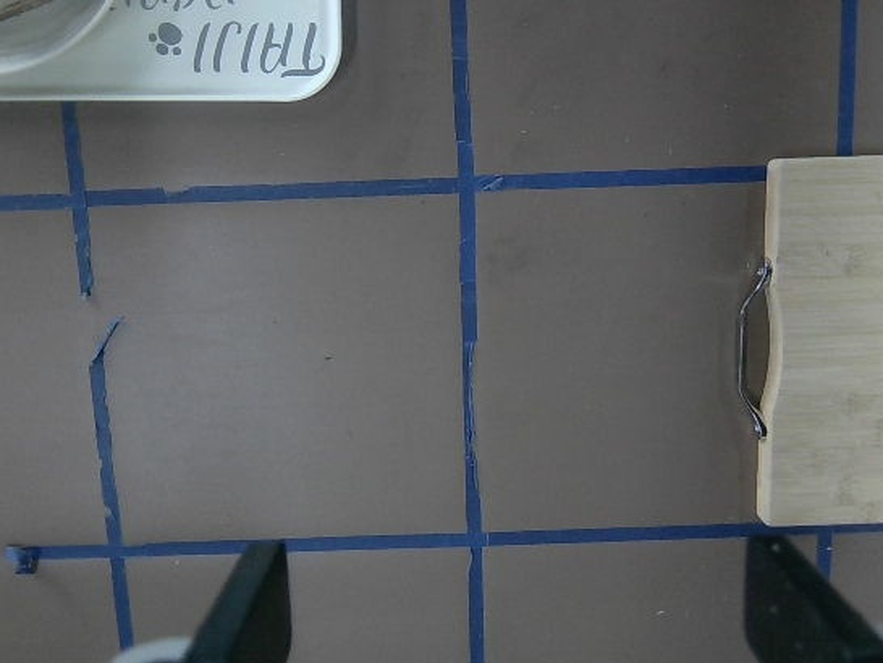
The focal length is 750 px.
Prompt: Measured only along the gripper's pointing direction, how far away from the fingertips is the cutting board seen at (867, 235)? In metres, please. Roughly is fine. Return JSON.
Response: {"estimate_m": 0.31}

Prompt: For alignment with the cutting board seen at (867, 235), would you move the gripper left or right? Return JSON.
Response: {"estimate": "right"}

